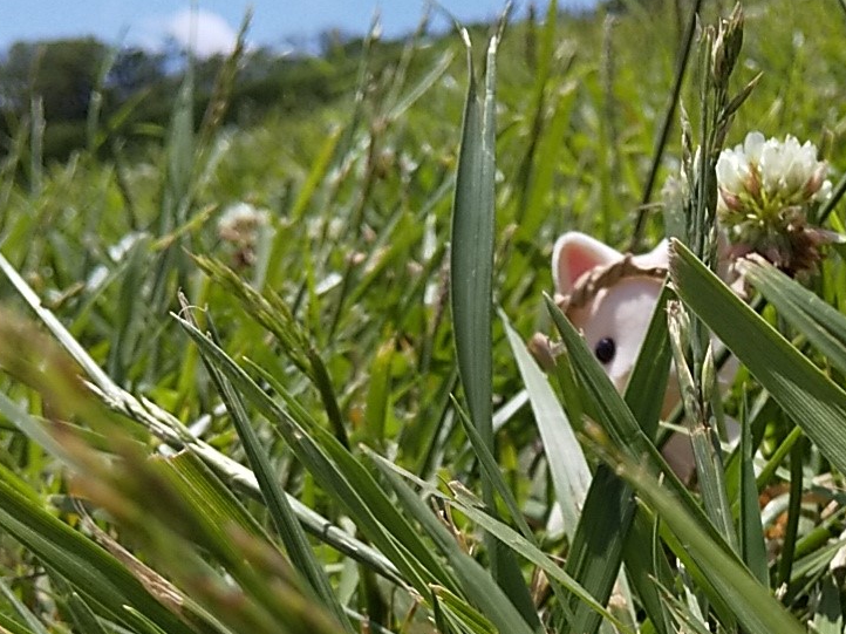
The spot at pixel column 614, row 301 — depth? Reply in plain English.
It's 25.7 cm away.

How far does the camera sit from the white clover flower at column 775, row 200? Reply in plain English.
Estimated at 23.5 cm.

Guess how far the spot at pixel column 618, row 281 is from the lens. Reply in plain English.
Maybe 25.8 cm.

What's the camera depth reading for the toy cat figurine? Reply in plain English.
Approximately 25.7 cm.

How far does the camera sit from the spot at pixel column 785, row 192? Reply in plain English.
Somewhere near 23.5 cm.

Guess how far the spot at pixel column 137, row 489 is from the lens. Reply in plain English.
Somewhere near 11.6 cm.

